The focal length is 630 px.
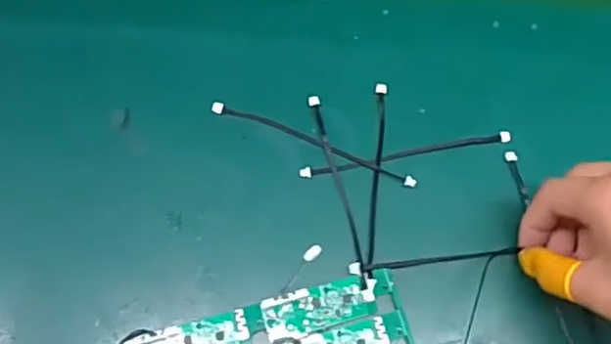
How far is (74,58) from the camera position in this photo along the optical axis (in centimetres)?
39.5

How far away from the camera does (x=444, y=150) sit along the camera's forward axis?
1.243ft

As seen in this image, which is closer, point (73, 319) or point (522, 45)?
point (73, 319)

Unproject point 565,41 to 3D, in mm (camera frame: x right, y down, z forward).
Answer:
(167, -84, 403)

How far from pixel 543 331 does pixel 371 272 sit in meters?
0.100

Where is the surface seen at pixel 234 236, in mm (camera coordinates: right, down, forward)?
(-40, 37, 355)

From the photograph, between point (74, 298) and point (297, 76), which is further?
point (297, 76)

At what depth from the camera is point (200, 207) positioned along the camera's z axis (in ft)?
1.191

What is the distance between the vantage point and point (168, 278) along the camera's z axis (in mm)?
344

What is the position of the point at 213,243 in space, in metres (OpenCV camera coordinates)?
(-0.052, 0.041, 0.354)

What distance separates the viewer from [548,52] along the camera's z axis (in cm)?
40.1

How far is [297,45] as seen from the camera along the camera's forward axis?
40.3 centimetres

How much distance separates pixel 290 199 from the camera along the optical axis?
14.30 inches

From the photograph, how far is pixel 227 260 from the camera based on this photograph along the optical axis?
349 millimetres

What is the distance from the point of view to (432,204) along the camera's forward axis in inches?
14.37

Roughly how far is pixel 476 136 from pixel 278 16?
15.0cm

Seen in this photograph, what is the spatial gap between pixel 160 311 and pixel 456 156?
19.3 cm

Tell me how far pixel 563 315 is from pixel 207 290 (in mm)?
196

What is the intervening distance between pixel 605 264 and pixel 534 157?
0.104 m

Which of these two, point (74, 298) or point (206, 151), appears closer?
point (74, 298)

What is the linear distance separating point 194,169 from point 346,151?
0.091 meters
